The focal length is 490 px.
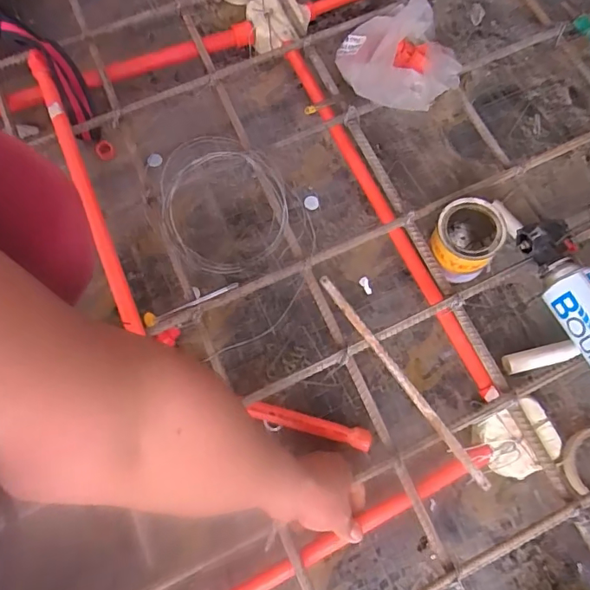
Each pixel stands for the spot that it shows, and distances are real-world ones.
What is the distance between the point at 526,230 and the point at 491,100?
29.2cm

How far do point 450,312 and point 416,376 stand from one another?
0.336 feet

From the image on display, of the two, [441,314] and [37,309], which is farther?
[441,314]

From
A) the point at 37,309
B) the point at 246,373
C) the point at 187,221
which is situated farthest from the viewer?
the point at 187,221

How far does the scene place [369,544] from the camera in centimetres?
61.4

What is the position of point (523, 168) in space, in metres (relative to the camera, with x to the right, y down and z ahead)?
(0.324, -0.179, 0.670)

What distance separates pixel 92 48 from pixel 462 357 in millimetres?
713

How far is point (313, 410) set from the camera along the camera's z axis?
26.10 inches

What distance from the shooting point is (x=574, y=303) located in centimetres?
56.7

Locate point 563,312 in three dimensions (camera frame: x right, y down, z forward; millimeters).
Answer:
(324, 21, 578)

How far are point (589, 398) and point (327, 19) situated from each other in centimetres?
73.9

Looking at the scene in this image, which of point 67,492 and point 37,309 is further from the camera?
point 67,492

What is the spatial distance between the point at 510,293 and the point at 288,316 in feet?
1.06

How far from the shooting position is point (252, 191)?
730mm

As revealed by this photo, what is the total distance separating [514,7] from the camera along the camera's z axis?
2.858 feet

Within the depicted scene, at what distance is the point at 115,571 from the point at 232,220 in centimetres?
48.0

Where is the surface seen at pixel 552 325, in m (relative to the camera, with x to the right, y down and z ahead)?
(0.356, 0.042, 0.665)

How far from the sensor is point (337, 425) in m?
0.64

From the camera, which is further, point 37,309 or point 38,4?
point 38,4

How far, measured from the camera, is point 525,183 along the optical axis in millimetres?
734

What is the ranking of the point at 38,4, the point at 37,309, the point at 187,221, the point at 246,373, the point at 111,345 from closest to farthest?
the point at 37,309 → the point at 111,345 → the point at 246,373 → the point at 187,221 → the point at 38,4

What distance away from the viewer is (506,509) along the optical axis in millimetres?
611

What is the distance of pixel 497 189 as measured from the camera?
0.73m
